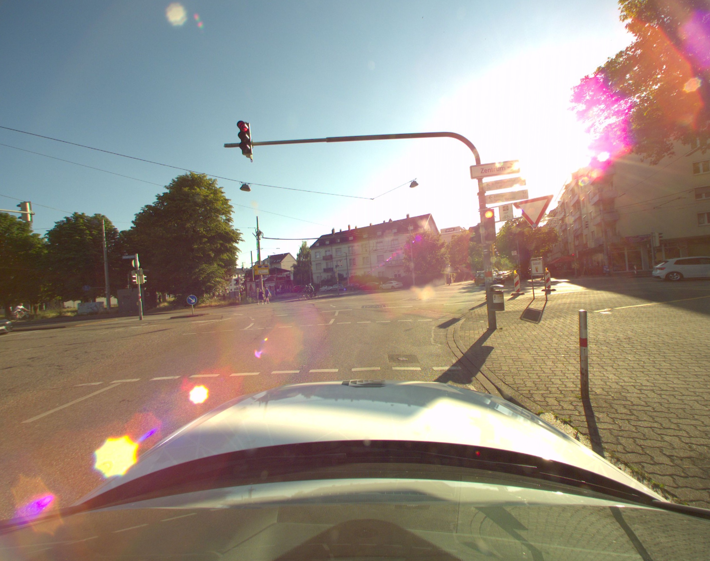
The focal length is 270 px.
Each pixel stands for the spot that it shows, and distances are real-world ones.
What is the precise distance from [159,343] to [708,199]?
48.6 metres

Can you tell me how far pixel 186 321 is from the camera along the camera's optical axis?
14098 millimetres

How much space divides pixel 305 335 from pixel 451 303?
8582 mm

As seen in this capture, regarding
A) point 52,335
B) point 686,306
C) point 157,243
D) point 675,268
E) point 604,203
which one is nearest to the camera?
point 686,306

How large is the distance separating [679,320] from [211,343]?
1143 centimetres

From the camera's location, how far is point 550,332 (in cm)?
594

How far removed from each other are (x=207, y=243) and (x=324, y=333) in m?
28.0

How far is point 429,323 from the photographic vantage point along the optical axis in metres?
8.46

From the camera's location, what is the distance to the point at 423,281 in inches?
1726

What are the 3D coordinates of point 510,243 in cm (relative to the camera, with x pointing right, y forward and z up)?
(2308, 4062, 536)

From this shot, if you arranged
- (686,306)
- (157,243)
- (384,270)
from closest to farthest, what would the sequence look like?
1. (686,306)
2. (157,243)
3. (384,270)

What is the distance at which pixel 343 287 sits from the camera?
187 ft

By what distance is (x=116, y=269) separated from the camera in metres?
39.2

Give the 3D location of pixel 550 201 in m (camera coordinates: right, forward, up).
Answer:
(4.44, 6.20, 1.79)

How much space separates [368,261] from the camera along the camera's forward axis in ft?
238

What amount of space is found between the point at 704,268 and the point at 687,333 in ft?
58.7

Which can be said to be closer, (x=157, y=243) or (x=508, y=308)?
(x=508, y=308)

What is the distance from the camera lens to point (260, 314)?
1419cm

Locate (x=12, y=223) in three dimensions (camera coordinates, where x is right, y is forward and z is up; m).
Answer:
(-44.81, 34.27, 7.10)

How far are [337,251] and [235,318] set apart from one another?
214ft

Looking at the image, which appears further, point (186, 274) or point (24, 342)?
point (186, 274)

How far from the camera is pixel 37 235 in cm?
3554
